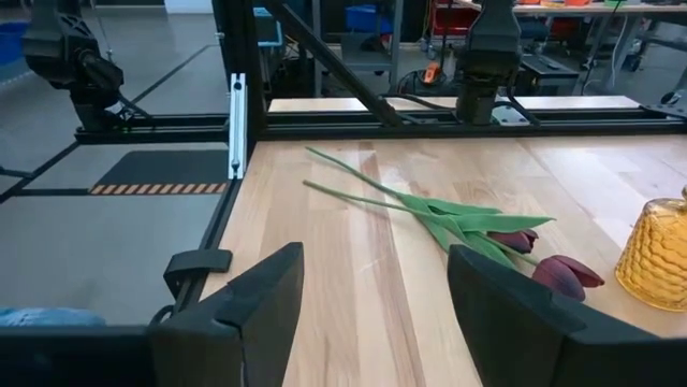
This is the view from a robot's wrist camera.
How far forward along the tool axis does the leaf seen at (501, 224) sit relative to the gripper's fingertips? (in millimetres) 213
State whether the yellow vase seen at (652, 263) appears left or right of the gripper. right
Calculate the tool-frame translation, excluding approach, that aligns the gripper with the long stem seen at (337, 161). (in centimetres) left: 2.3, down: 7.4
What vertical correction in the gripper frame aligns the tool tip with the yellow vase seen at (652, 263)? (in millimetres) down: 99
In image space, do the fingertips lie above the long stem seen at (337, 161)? No
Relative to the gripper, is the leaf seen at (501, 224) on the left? No
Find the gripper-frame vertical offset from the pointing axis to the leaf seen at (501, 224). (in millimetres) down: 90
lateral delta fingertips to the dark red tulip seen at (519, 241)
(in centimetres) right: 15.5
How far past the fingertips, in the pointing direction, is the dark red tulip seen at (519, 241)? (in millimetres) 198
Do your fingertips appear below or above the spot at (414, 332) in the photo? Above
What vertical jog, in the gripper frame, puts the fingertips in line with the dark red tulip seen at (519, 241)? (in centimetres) down: 10.2
